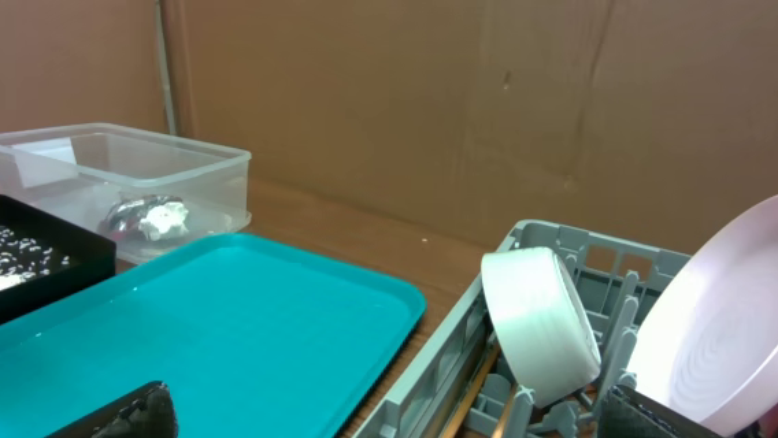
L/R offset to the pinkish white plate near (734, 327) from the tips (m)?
0.22 m to the right
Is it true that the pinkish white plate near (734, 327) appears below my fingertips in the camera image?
No
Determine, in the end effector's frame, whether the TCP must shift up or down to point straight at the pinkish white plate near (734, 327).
Down
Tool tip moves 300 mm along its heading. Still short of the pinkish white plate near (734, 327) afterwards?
No
